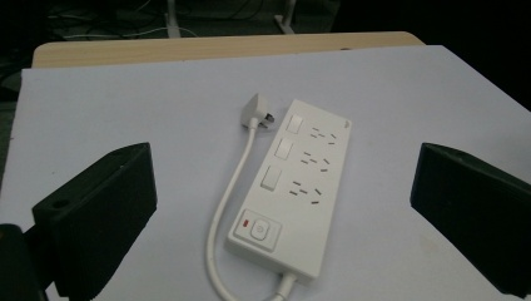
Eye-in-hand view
Can you estimate how wide the power strip at (277,237) actually is? No need to be exact. 8 cm
the depth at the plug at (254,109)? No need to be exact. 33 cm
For a 2 cm opening, is the plug at (254,109) narrow enough? True or false? false
